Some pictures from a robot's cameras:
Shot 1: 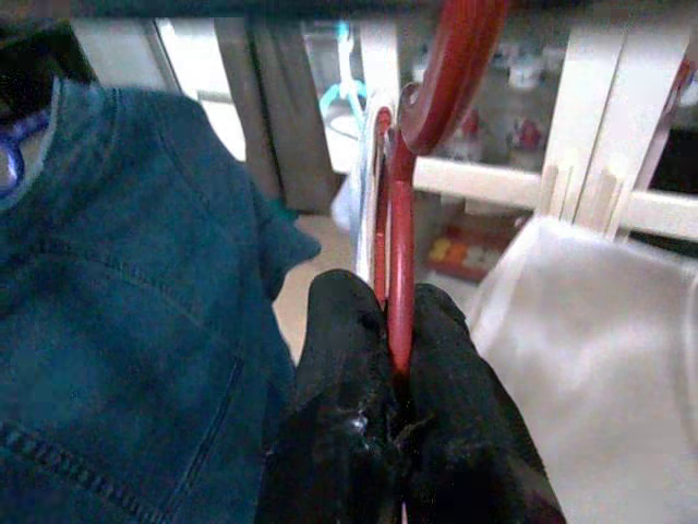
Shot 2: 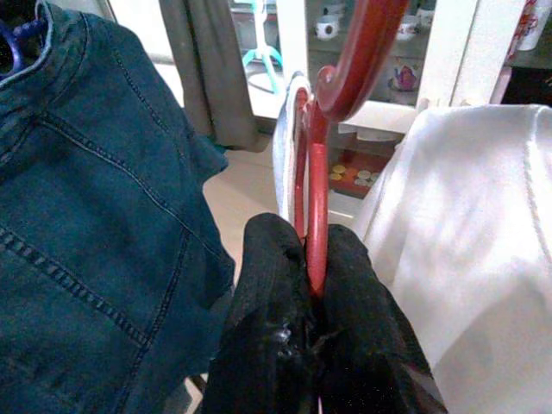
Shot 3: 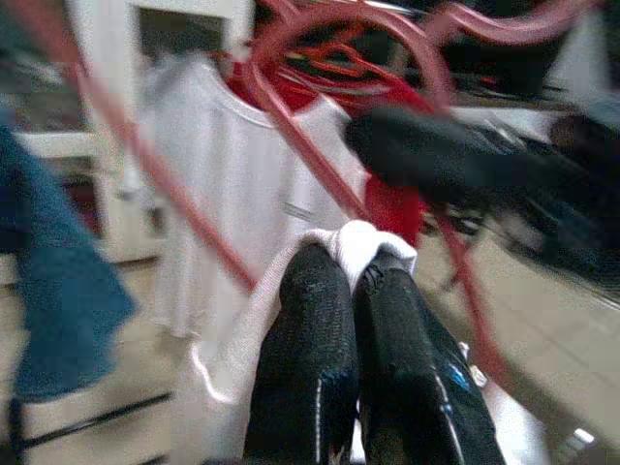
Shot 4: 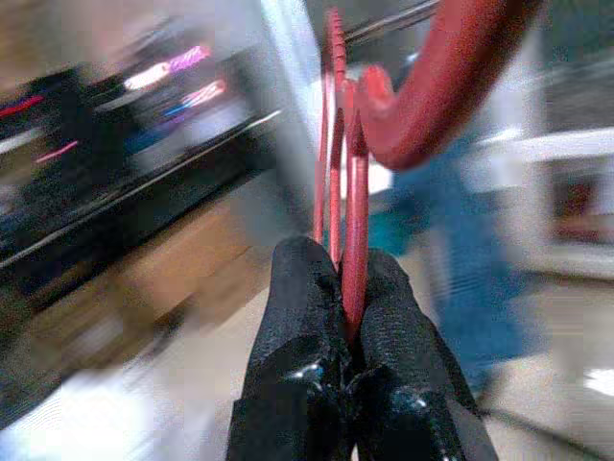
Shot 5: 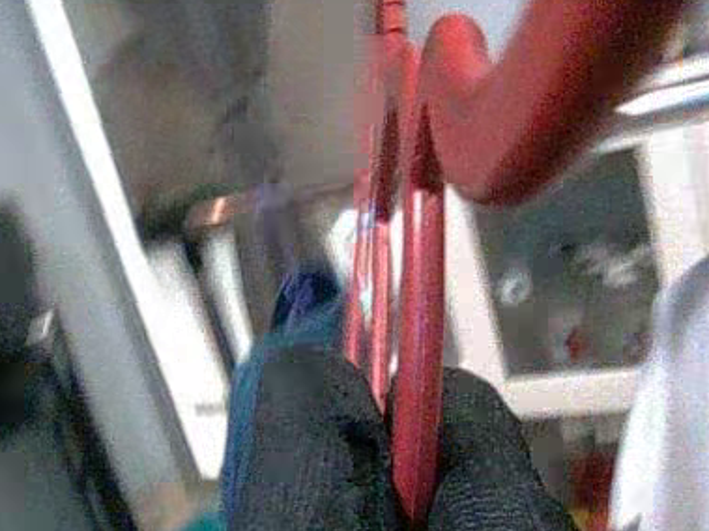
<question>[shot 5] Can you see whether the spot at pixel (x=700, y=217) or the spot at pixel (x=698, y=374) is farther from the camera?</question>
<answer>the spot at pixel (x=700, y=217)</answer>
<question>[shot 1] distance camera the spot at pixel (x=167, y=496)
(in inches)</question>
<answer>12 inches</answer>
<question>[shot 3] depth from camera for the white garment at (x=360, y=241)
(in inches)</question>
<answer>3 inches</answer>
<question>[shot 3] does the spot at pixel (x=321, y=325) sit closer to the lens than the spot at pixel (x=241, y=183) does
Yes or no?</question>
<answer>yes</answer>
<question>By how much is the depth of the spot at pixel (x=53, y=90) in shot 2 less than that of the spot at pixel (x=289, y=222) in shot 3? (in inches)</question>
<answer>14 inches</answer>
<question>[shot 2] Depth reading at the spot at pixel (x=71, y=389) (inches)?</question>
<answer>10 inches</answer>
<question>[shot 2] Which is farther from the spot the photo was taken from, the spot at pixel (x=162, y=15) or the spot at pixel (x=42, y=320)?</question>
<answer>the spot at pixel (x=162, y=15)</answer>
